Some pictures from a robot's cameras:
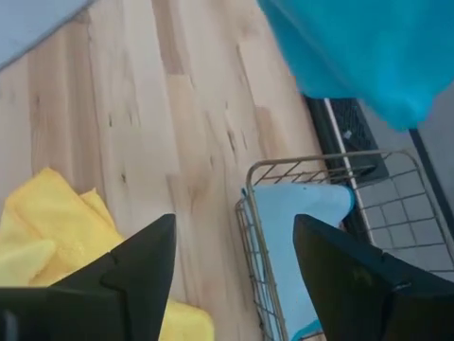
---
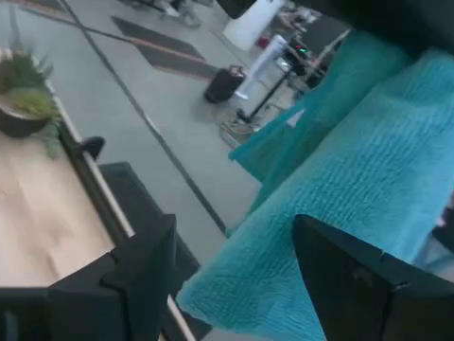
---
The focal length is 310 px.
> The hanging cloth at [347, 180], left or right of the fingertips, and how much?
right 3.9cm
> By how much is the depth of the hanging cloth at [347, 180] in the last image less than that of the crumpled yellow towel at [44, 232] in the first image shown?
22.0cm
